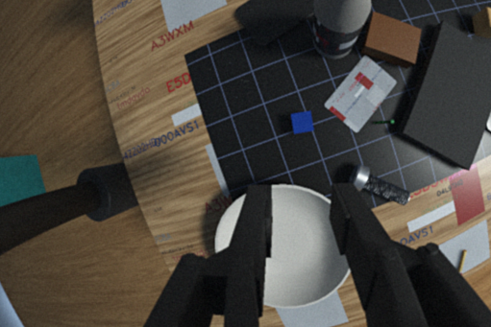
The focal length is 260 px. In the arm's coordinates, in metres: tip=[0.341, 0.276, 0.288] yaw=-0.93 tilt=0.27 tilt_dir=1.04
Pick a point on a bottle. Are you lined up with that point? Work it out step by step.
Bottle: pixel (340, 8)
Going straight down, the gripper lands at: (305, 159)
Offset right in the image ≈ 0.032 m
Offset up in the image ≈ 0.135 m
Image right, in the arm's axes = (cos(yaw), sin(yaw)) = (cos(-0.93), sin(-0.93)) = (0.598, -0.802)
Image up, in the arm's axes = (-sin(yaw), cos(yaw)) = (0.802, 0.598)
Move = offset right × image right + offset up × image up = 0.032 × (0.598, -0.802) + 0.135 × (0.802, 0.598) = (0.127, 0.055) m
Target = tip + move = (0.341, 0.276) + (0.127, 0.055) = (0.468, 0.331) m
Distance to move = √(0.127² + 0.055²) = 0.138 m
Lined up (within 0.02 m)? 0.138 ≥ 0.02, so no
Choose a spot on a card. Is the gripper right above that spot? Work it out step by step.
Card: pixel (360, 94)
Going straight down, the gripper lands at: (305, 159)
Offset right in the image ≈ 0.070 m
Offset up in the image ≈ 0.080 m
Image right, in the arm's axes = (cos(yaw), sin(yaw)) = (cos(-0.93), sin(-0.93)) = (0.598, -0.802)
Image up, in the arm's axes = (-sin(yaw), cos(yaw)) = (0.802, 0.598)
Move = offset right × image right + offset up × image up = 0.070 × (0.598, -0.802) + 0.080 × (0.802, 0.598) = (0.106, -0.008) m
Target = tip + move = (0.341, 0.276) + (0.106, -0.008) = (0.447, 0.268) m
Distance to move = √(0.106² + (-0.008)²) = 0.106 m
Lined up (within 0.02 m)? 0.106 ≥ 0.02, so no
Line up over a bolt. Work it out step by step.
Bolt: pixel (378, 185)
Going straight down, the gripper lands at: (305, 159)
Offset right in the image ≈ 0.086 m
Offset up in the image ≈ -0.030 m
Image right, in the arm's axes = (cos(yaw), sin(yaw)) = (cos(-0.93), sin(-0.93)) = (0.598, -0.802)
Image up, in the arm's axes = (-sin(yaw), cos(yaw)) = (0.802, 0.598)
Move = offset right × image right + offset up × image up = 0.086 × (0.598, -0.802) + (-0.030) × (0.802, 0.598) = (0.027, -0.087) m
Target = tip + move = (0.341, 0.276) + (0.027, -0.087) = (0.368, 0.189) m
Distance to move = √(0.027² + (-0.087)²) = 0.091 m
Lined up before moving (within 0.02 m)? 0.091 ≥ 0.02, so no
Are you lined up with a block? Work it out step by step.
Block: pixel (302, 122)
Going straight down, the gripper lands at: (305, 159)
Offset right in the image ≈ -0.004 m
Offset up in the image ≈ 0.045 m
Image right, in the arm's axes = (cos(yaw), sin(yaw)) = (cos(-0.93), sin(-0.93)) = (0.598, -0.802)
Image up, in the arm's axes = (-sin(yaw), cos(yaw)) = (0.802, 0.598)
Move = offset right × image right + offset up × image up = -0.004 × (0.598, -0.802) + 0.045 × (0.802, 0.598) = (0.034, 0.030) m
Target = tip + move = (0.341, 0.276) + (0.034, 0.030) = (0.375, 0.306) m
Distance to move = √(0.034² + 0.030²) = 0.045 m
Lined up (within 0.02 m)? 0.045 ≥ 0.02, so no
